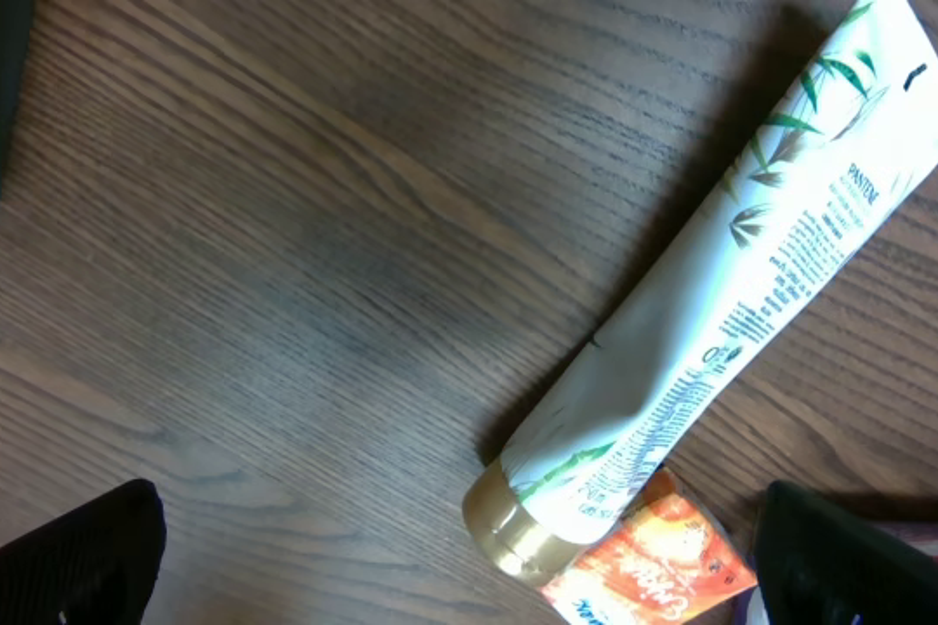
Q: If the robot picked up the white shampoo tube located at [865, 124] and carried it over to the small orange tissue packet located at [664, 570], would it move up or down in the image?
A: Down
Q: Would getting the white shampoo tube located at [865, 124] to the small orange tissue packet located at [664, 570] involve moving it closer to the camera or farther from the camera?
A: Farther
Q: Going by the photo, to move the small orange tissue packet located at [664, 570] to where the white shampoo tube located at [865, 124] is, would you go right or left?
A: Right
